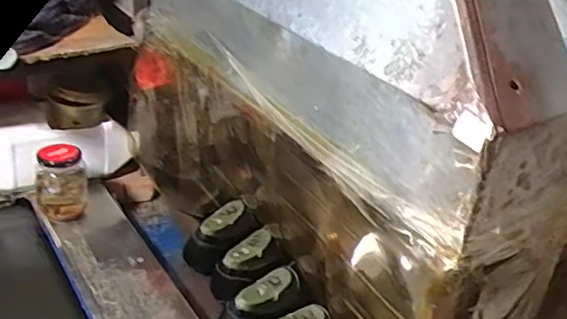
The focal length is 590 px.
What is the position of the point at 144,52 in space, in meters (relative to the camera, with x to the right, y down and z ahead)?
(-0.236, -0.181, 1.003)

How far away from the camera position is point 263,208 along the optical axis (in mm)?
1033

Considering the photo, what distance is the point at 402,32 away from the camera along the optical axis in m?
0.573

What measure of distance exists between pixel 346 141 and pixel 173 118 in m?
0.513

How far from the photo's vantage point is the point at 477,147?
0.509m

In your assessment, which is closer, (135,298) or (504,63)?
(504,63)

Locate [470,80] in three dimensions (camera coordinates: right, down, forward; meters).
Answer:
(0.163, -0.069, 0.515)

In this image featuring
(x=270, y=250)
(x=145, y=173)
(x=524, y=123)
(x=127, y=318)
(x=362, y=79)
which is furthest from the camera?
(x=145, y=173)

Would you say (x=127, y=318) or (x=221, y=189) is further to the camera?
(x=221, y=189)

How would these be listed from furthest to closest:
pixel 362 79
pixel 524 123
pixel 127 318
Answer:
pixel 127 318 > pixel 362 79 > pixel 524 123

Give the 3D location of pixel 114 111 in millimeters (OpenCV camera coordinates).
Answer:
(-311, -89, 1089)

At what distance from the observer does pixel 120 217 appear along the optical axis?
1.074m

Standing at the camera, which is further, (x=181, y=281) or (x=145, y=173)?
(x=145, y=173)

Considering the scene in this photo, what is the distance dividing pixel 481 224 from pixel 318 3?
29.6 centimetres

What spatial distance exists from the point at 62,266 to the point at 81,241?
6.2 centimetres

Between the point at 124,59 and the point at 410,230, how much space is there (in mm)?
604

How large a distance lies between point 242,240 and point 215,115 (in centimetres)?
21.3

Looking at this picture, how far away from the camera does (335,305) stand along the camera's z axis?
0.823 m

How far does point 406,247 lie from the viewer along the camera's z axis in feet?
2.057

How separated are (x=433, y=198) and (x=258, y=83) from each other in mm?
315

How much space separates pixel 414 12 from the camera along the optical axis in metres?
0.567

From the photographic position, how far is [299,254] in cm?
96.0

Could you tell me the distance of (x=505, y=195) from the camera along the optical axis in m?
0.553
